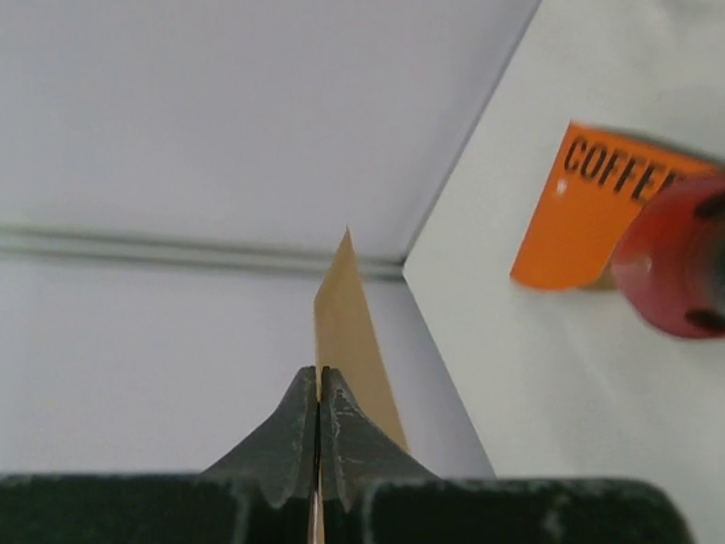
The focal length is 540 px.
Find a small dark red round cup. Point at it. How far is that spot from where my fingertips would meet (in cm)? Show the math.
Where the fingertips would meet: at (320, 374), depth ~ 14.9 cm
Small dark red round cup: at (687, 258), depth ~ 25.5 cm
Forward = object depth - fingertip depth = 25.5 - 14.9 = 10.6 cm
Right of the fingertips ~ 17.4 cm
Down from the fingertips ~ -4.2 cm
Straight-line distance = sqrt(forward**2 + right**2 + down**2) = sqrt(10.6**2 + 17.4**2 + (-4.2)**2) = 20.8 cm
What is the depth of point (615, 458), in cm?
40.5
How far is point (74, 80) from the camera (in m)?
0.484
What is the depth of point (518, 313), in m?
0.512
